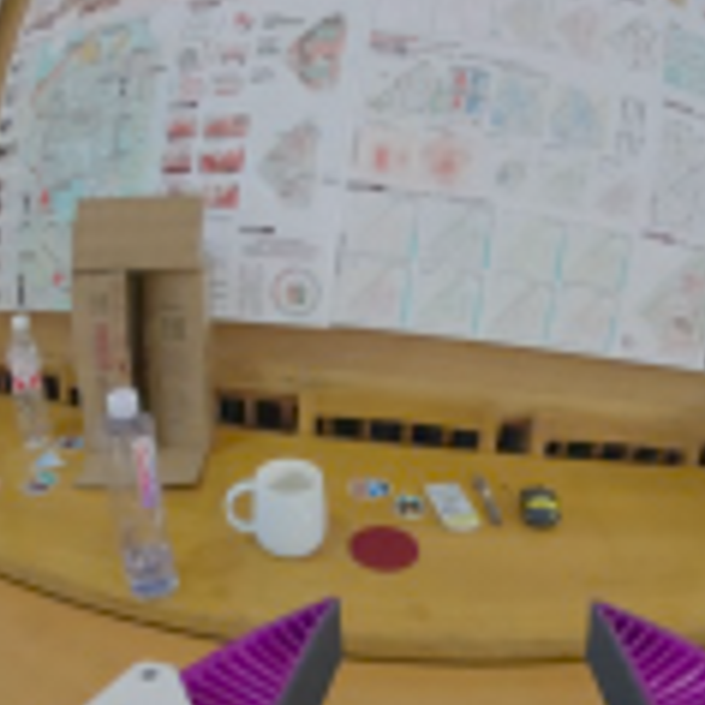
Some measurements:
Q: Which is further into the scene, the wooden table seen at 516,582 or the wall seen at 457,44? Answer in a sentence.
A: Measured from the camera, the farther of the wooden table seen at 516,582 and the wall seen at 457,44 is the wall.
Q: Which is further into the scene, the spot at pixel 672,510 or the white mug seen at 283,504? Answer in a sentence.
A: Measured from the camera, the farther of the spot at pixel 672,510 and the white mug seen at 283,504 is the spot at pixel 672,510.
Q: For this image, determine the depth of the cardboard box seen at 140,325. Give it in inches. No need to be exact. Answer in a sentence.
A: The cardboard box seen at 140,325 appears at a camera distance of 31 inches.
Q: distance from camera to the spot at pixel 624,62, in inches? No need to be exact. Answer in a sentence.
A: In this image, the depth of the spot at pixel 624,62 is roughly 28 inches.
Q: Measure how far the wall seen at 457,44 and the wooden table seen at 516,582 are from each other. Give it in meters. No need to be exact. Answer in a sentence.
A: The wall seen at 457,44 and the wooden table seen at 516,582 are 0.82 meters apart.
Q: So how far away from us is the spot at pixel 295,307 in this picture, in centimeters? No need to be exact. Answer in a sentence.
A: Seen from the camera, the spot at pixel 295,307 lies at a depth of 89 centimeters.
